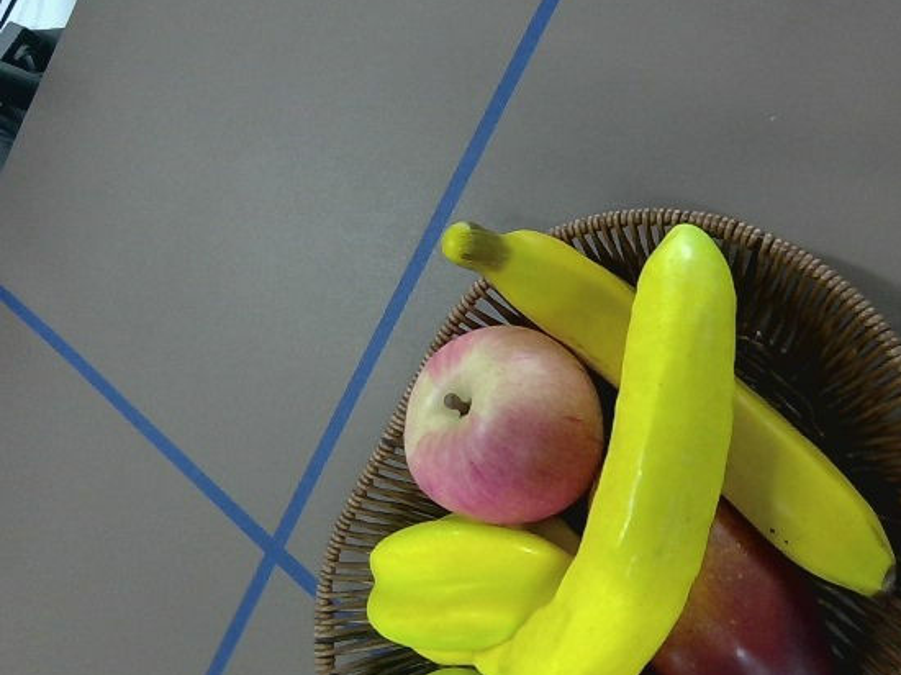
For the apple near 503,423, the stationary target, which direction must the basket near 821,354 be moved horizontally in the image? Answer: Left.
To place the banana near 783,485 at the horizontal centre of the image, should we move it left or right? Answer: Left.
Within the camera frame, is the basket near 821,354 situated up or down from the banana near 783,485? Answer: Up.
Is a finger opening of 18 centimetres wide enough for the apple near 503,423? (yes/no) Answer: Yes.
